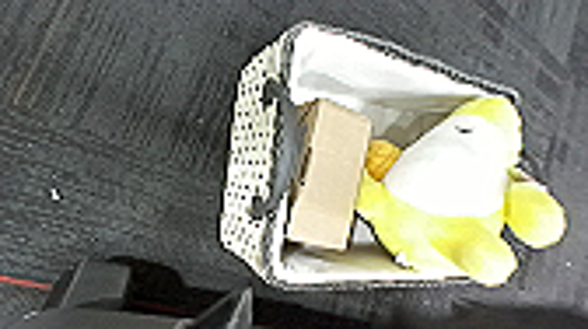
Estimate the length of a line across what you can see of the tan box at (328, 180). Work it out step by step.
Physical span ≈ 16.2 cm
Edge pixels: (323, 247), (335, 107)
Apparent span = √((335 − 323)² + (247 − 107)²) = 141 px
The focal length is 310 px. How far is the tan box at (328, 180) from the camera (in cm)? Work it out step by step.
Distance = focal length × physical span / apparent span = 310 × 16.2 / 141 = 35.6 cm
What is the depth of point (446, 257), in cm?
34.0
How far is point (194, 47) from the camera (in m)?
0.444
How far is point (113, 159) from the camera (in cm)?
39.9
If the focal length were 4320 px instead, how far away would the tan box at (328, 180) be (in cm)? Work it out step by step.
Distance = focal length × physical span / apparent span = 4320 × 16.2 / 141 = 496.3 cm
